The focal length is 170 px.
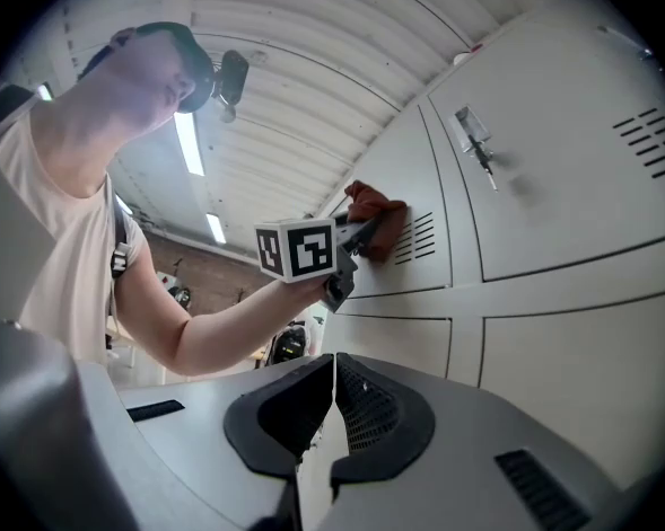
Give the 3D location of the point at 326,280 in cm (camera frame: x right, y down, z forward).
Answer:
(-0.8, 2.1, 24.4)

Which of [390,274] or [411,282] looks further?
[390,274]

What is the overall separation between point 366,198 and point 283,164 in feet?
6.451

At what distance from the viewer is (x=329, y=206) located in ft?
6.904

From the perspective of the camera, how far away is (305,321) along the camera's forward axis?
57.01 inches

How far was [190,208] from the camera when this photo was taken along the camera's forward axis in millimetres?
2920

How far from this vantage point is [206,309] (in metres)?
4.109

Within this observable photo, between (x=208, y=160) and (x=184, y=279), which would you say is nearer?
(x=208, y=160)

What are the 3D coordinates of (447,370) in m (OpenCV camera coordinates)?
(0.104, 0.093, 0.121)

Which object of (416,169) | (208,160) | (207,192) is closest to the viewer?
(416,169)

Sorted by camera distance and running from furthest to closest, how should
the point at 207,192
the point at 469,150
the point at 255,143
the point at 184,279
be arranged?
the point at 184,279 > the point at 207,192 > the point at 255,143 > the point at 469,150

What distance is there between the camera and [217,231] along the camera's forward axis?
3.129 metres

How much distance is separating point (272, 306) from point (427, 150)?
343 millimetres

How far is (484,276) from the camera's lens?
0.396 feet

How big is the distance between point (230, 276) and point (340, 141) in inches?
187.36

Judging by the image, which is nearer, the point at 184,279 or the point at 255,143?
the point at 255,143

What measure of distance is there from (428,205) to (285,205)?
8.636ft

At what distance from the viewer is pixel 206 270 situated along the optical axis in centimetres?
435.2

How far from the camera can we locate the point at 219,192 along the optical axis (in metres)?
2.386

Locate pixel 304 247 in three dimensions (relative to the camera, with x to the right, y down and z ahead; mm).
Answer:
(-30, -19, 178)

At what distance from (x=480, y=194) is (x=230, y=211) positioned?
11.823 feet

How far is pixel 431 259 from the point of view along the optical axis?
180 mm

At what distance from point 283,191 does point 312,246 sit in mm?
2365
